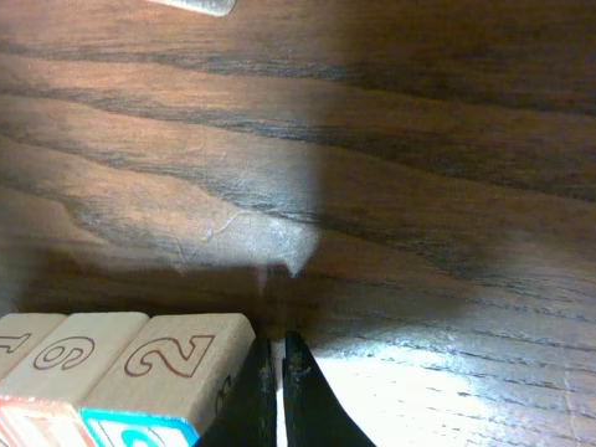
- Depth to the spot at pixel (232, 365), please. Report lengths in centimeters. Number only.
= 8.9
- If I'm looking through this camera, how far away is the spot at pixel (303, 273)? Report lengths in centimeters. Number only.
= 9.3
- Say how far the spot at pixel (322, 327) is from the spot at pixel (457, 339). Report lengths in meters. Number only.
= 0.029
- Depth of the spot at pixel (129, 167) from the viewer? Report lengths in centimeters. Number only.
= 9.6
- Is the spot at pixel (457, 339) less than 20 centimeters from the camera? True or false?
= true
